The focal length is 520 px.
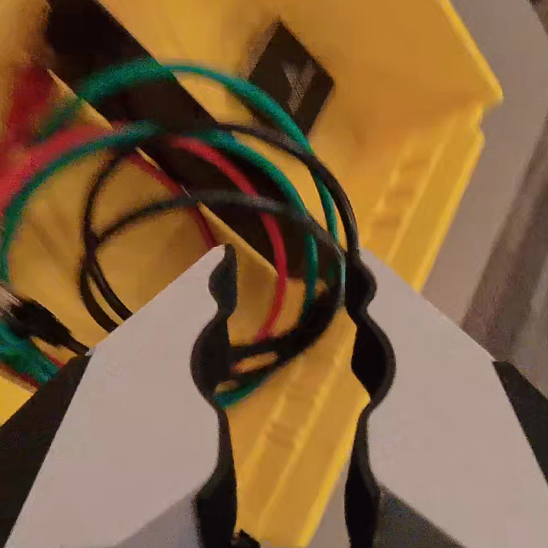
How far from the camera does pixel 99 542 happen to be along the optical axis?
62mm

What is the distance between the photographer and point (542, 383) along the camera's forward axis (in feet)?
6.046

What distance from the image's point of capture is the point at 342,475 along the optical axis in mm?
357

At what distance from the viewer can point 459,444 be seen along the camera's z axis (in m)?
0.075

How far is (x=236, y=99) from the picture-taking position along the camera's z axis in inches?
12.89

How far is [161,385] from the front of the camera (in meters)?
0.087

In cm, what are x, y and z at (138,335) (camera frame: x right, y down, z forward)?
(-2.5, 1.2, 9.9)

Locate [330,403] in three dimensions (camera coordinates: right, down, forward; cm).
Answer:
(2.9, 6.5, 25.3)

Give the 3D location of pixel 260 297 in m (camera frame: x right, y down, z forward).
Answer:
(-0.008, 0.017, 0.333)

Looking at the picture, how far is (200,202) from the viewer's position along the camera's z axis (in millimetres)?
223

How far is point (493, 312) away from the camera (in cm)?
168.8

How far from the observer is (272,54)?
31.9cm
